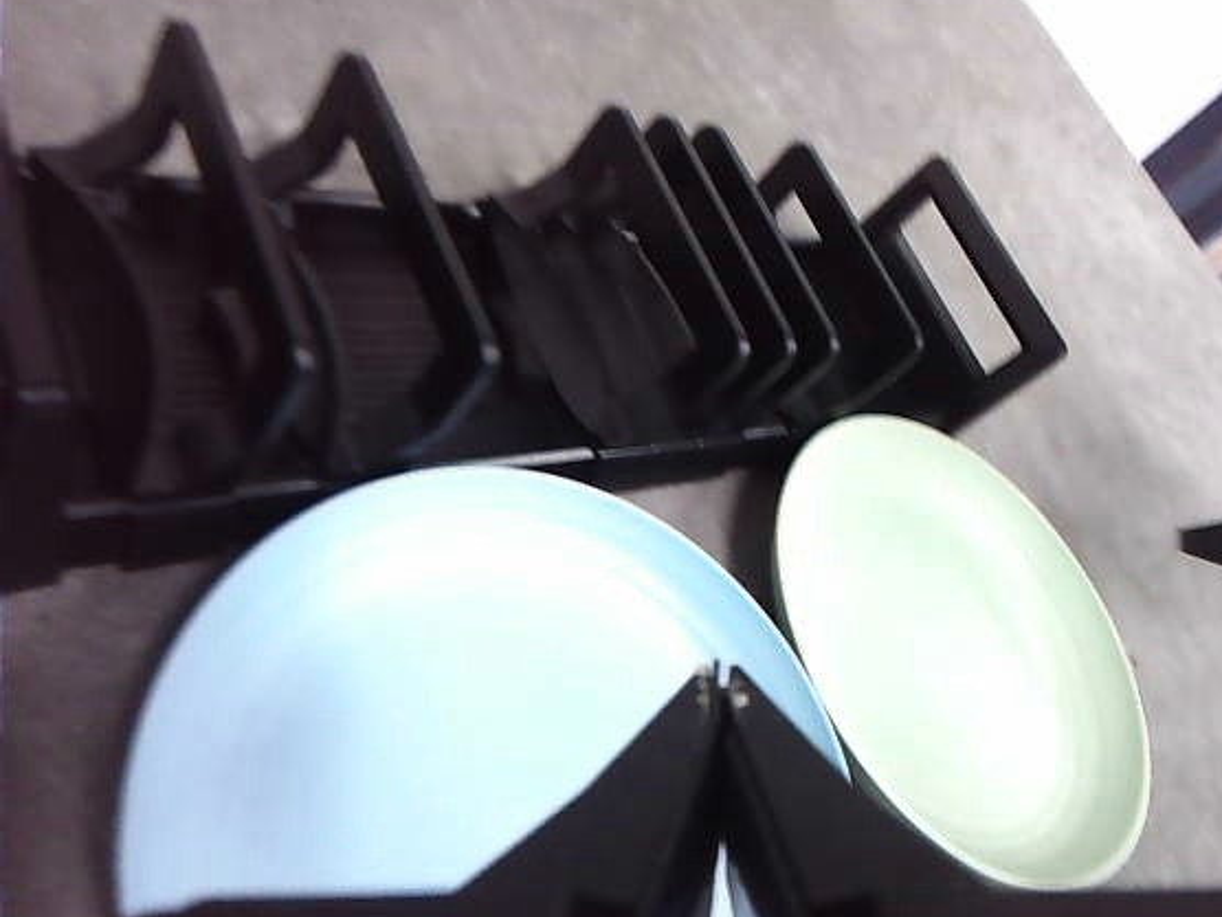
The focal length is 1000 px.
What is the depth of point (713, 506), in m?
0.388
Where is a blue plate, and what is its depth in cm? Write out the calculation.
Position in the image: (418, 676)
Endpoints: (126, 770), (742, 589)
Size in the image = √((742 - 126)² + (770 - 589)²) = 642 px
Real size ≈ 18.1 cm
Distance from the camera = focal length × real size / size in the image = 1000 × 18.1 / 642 = 28.2 cm
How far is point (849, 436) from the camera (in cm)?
41.6
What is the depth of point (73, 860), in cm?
21.6
